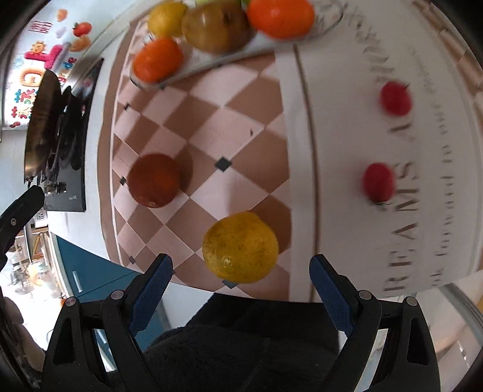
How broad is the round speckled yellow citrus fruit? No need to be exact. 5 cm
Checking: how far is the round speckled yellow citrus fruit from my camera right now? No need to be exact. 12 cm
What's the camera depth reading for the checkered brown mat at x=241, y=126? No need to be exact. 16 cm
